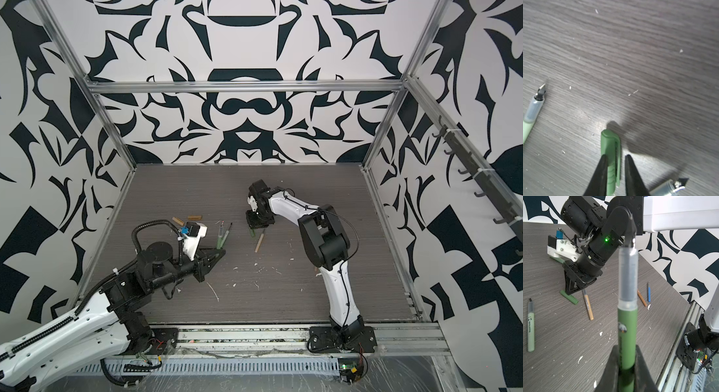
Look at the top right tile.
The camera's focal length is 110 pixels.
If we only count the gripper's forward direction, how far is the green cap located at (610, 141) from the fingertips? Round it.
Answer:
1 centimeter
